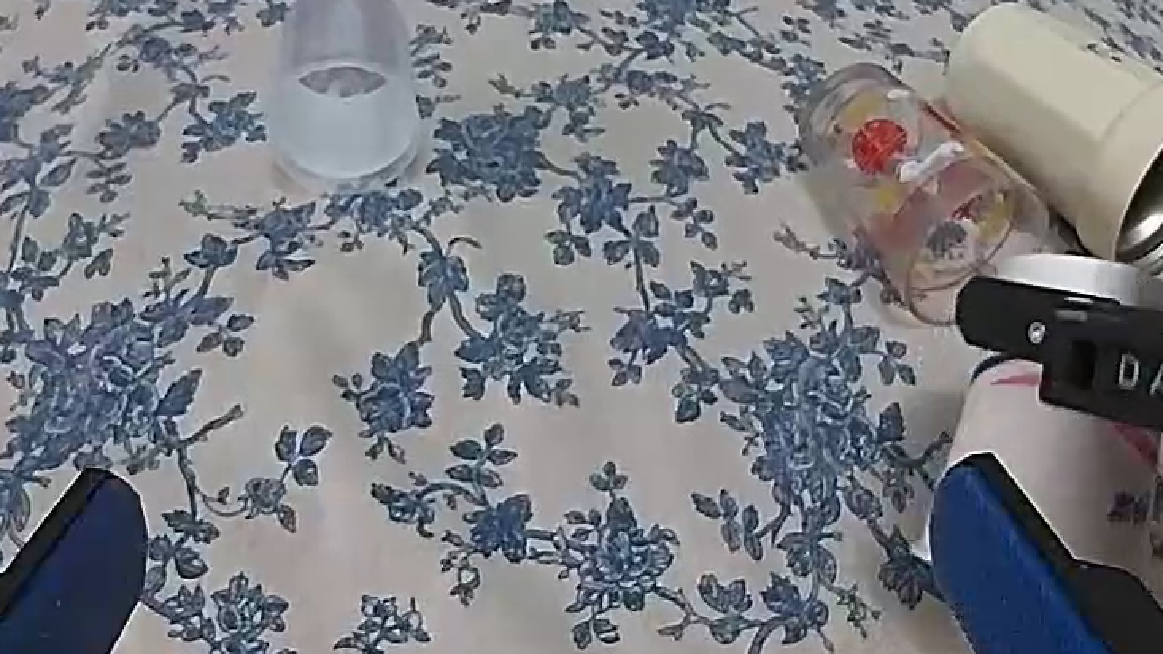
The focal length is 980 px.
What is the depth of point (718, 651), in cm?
23.9
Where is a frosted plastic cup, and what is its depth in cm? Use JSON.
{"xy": [345, 110], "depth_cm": 36.9}
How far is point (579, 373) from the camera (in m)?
0.32
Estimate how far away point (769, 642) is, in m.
0.24
